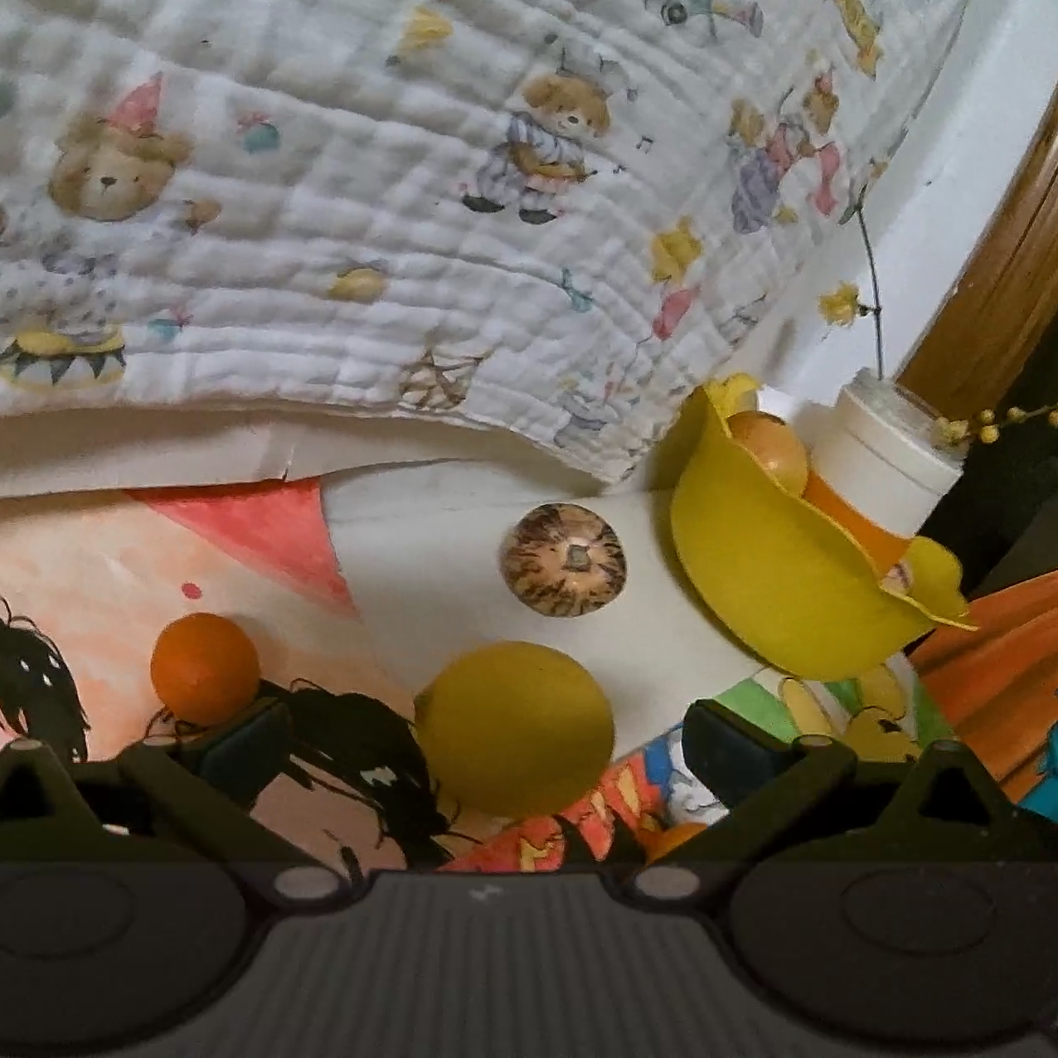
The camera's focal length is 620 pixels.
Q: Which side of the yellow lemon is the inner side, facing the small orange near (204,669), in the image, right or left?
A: Left
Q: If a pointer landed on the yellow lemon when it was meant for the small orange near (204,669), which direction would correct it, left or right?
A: Left
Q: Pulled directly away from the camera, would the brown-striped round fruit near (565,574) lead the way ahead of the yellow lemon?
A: Yes
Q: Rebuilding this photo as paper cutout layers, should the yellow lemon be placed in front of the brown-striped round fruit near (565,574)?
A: Yes
